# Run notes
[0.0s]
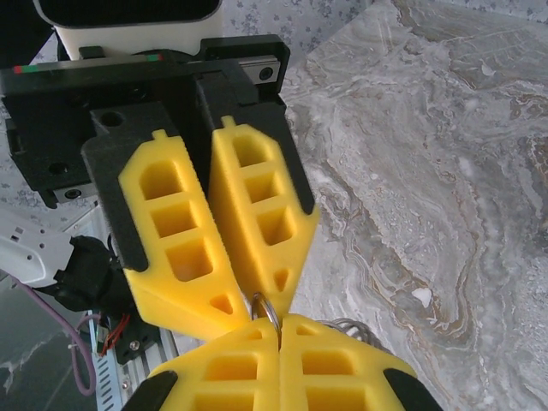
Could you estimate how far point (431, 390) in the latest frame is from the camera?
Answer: ~0.314 m
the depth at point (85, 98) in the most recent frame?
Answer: ~0.096 m
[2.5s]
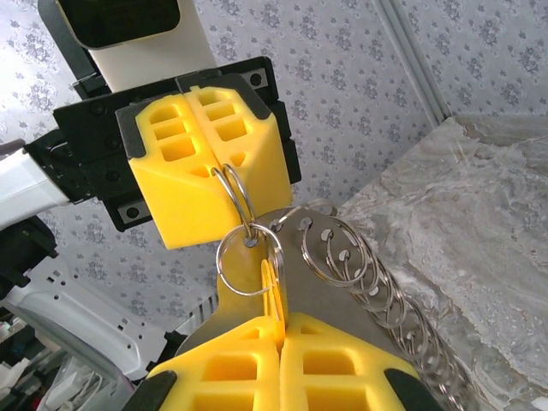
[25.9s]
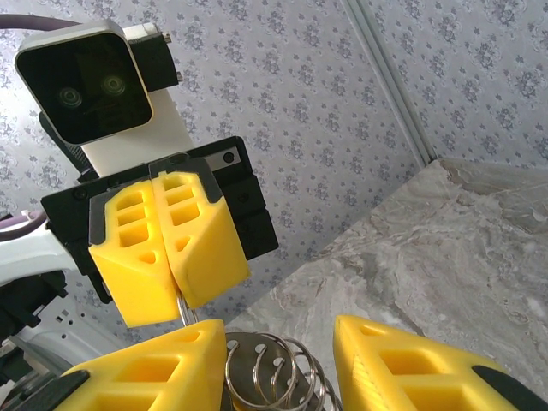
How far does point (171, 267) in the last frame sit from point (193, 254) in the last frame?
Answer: ~0.008 m
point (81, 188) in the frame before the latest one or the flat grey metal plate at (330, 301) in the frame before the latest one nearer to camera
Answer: The flat grey metal plate at (330, 301) in the frame before the latest one
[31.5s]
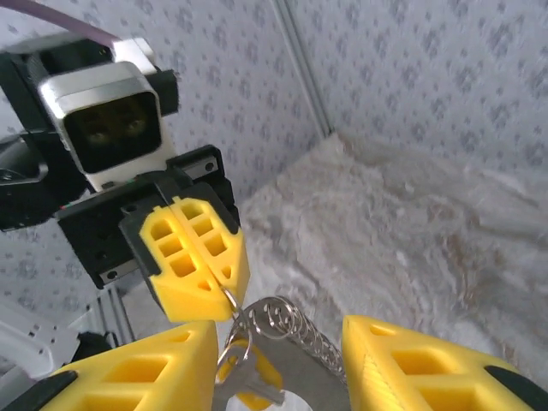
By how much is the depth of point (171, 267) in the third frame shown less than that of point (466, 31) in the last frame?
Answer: 0.430 m
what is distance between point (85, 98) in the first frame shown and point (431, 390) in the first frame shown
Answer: ~0.363 m
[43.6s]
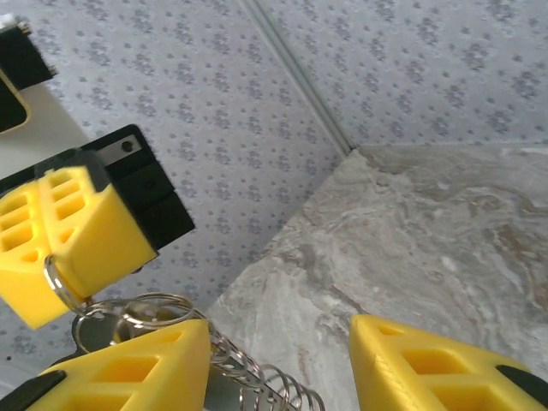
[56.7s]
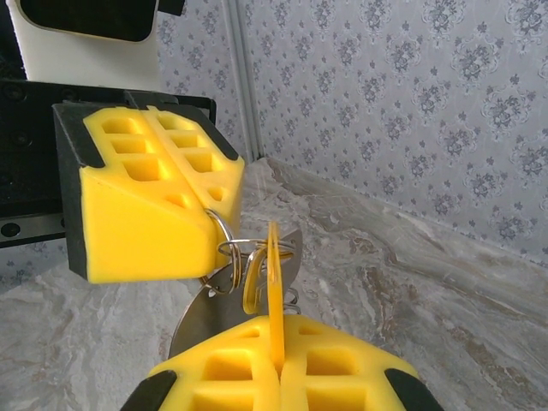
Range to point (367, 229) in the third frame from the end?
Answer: ~0.637 m
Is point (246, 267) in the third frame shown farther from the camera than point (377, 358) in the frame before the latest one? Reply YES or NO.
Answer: YES
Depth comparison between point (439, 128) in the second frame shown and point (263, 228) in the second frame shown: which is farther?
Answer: Point (439, 128) in the second frame shown
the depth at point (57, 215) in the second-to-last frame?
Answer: ~0.118 m
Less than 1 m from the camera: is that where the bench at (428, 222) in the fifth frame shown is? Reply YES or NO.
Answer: YES
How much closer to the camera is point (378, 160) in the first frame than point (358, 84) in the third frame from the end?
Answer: 0.316 m
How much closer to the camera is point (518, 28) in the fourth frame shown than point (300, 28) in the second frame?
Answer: 0.247 m
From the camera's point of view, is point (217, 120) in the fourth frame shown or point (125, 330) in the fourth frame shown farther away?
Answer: Point (217, 120) in the fourth frame shown
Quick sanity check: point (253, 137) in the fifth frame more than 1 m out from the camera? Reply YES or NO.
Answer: NO
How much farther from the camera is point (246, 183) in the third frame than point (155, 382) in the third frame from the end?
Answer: 0.123 m
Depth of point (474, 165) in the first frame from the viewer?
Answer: ~0.419 m
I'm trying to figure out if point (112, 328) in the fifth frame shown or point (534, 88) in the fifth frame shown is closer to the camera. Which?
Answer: Point (112, 328) in the fifth frame shown
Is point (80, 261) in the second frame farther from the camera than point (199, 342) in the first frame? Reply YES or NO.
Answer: YES
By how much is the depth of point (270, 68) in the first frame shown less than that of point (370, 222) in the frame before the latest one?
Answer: 0.525 m
